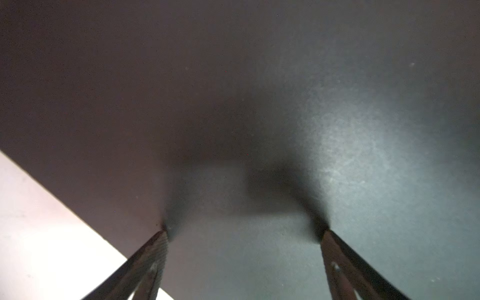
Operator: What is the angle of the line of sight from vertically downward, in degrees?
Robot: 27
